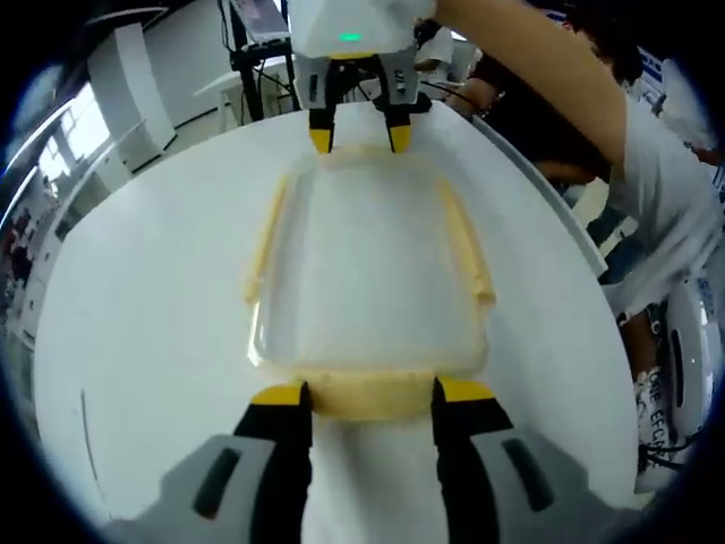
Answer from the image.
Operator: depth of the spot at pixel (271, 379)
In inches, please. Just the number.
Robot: 4.8
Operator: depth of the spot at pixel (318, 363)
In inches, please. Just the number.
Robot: 5.0
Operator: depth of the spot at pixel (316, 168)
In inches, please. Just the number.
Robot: 9.0
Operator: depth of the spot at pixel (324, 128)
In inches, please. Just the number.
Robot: 7.5
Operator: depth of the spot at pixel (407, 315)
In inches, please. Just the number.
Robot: 5.6
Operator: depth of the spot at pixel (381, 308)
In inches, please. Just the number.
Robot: 5.7
